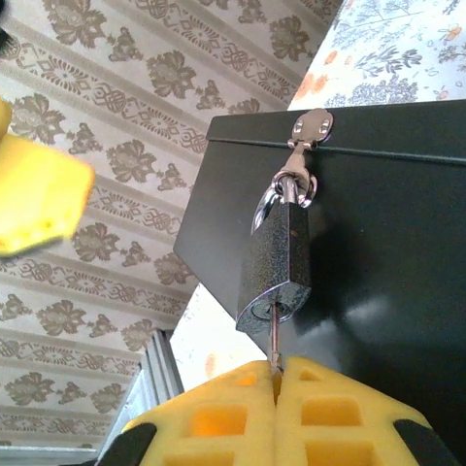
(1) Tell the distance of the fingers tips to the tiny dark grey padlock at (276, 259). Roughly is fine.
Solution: 3 cm
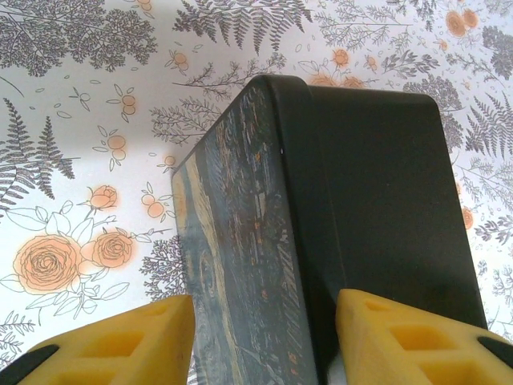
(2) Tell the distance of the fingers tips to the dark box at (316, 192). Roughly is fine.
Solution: 4 cm
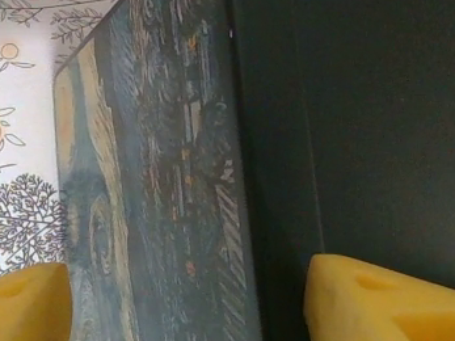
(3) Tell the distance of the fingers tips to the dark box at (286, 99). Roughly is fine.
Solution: 4 cm
